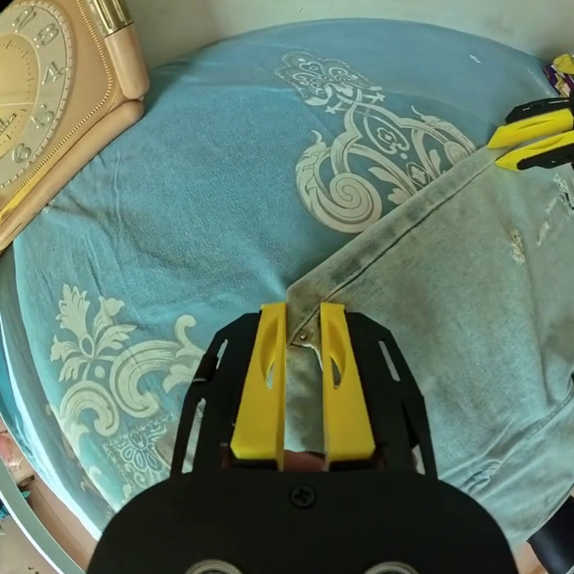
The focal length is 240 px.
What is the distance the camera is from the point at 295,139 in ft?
0.884

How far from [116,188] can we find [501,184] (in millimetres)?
565

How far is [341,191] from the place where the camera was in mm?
259

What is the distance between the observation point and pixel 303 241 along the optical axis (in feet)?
0.819

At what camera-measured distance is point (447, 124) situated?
278mm

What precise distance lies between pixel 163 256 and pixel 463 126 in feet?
1.569

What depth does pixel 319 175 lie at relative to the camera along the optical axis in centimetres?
26.2

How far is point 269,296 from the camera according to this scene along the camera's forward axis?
9.48 inches

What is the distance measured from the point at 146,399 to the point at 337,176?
0.332m

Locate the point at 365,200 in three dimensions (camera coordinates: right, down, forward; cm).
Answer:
(8.7, -9.9, 25.7)

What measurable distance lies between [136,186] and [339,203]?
25.2cm

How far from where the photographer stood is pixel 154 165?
0.879 feet

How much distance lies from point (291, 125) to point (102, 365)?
0.372 metres

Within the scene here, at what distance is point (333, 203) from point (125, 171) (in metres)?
0.278

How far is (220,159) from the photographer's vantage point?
26.6 cm

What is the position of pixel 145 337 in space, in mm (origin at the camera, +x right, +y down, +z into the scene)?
(-157, 52, 236)

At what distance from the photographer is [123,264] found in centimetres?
24.9

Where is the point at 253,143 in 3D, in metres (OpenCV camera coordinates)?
(-0.043, -0.176, 0.269)
